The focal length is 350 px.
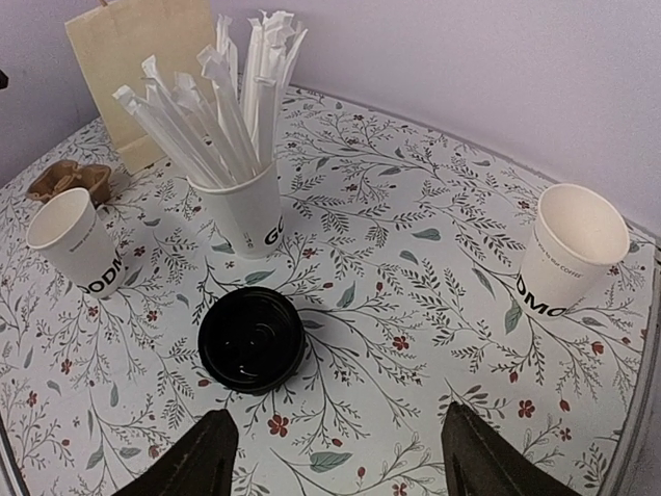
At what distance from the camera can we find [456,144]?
0.490 meters

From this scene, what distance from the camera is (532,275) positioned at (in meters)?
0.271

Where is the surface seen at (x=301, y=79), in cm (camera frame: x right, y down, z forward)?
(-5.9, -34.4, 66.8)

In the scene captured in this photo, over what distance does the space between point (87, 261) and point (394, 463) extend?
34.5 centimetres

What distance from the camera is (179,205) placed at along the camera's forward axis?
44.9cm

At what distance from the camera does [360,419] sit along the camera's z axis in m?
0.260

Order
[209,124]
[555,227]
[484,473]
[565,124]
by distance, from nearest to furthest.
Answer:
1. [484,473]
2. [209,124]
3. [555,227]
4. [565,124]

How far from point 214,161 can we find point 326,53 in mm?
445

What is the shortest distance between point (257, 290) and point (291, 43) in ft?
0.706

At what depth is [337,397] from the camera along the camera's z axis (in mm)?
275

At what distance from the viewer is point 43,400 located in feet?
0.889

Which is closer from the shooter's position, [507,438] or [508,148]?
[507,438]

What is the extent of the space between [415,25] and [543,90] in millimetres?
207

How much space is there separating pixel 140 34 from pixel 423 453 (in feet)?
1.933

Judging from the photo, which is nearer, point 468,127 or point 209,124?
point 209,124

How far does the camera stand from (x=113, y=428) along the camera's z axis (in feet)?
0.847

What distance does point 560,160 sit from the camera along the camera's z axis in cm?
42.4

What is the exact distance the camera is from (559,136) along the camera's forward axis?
0.404 metres

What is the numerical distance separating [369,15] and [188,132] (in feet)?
1.366

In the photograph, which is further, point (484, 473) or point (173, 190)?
point (173, 190)

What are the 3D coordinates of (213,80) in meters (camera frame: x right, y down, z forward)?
(-0.070, -0.100, 0.188)

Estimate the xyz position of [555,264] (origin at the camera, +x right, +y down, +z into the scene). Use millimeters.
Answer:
(175, 13, 237)

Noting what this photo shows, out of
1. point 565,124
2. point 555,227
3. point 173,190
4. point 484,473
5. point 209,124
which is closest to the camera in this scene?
point 484,473
